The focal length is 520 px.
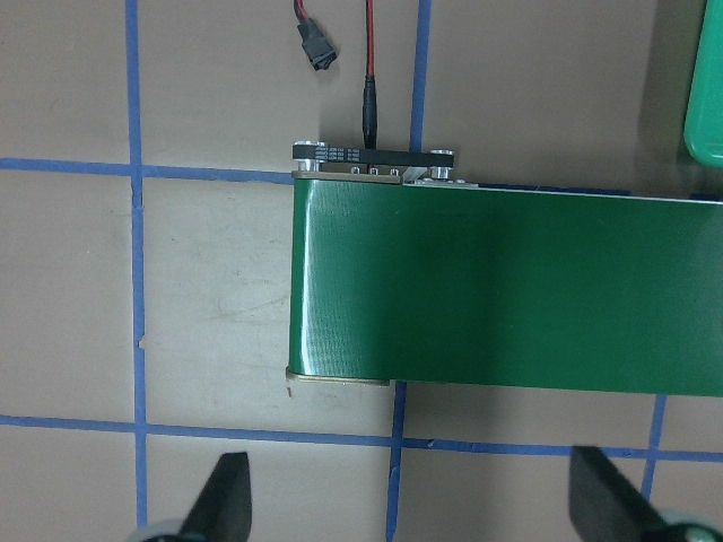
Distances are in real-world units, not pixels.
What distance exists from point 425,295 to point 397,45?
0.687ft

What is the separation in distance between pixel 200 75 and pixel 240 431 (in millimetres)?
321

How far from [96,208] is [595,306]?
422 mm

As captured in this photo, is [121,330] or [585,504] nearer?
[585,504]

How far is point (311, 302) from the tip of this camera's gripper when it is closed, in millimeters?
242

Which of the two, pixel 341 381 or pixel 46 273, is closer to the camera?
pixel 341 381

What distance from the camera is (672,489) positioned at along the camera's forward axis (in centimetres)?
50.1

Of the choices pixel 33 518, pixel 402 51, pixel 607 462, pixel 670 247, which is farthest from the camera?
pixel 33 518

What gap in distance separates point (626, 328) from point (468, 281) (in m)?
0.128

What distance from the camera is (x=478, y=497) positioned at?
50.3cm

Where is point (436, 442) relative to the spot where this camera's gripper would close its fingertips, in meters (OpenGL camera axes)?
(0.054, -0.104, -0.331)

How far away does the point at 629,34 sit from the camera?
43.0 centimetres

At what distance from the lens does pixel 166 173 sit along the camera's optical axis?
451mm

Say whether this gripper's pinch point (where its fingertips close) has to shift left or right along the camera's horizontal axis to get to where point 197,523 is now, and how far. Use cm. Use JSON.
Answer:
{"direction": "left", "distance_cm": 4.8}

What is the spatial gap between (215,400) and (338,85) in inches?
11.98

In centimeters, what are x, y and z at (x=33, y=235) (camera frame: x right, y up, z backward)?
(-29.4, 3.1, -46.1)

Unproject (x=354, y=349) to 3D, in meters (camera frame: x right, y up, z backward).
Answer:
(-0.009, -0.061, -0.399)

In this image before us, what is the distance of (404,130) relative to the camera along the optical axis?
1.457 ft

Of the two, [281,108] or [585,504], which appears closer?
[585,504]

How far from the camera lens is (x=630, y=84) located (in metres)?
0.437

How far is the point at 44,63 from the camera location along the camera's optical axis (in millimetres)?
436

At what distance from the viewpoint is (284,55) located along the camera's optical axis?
43.4 cm

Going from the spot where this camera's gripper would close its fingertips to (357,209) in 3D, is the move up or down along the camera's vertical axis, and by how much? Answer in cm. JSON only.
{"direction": "up", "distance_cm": 10.3}

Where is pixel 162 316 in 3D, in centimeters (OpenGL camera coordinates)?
(-18.5, -4.2, -47.3)

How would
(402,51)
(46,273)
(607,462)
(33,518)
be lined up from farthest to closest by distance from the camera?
(33,518) → (46,273) → (402,51) → (607,462)

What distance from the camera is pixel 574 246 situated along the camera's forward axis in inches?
15.33

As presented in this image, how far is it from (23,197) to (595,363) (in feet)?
1.636
